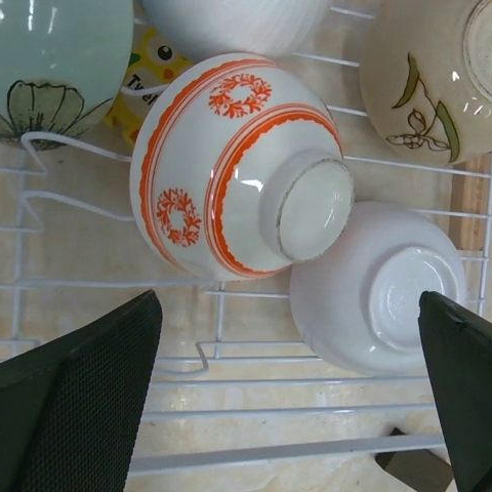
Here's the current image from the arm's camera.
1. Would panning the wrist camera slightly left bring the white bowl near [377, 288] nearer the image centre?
No
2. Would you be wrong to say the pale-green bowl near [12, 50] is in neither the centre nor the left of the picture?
Yes
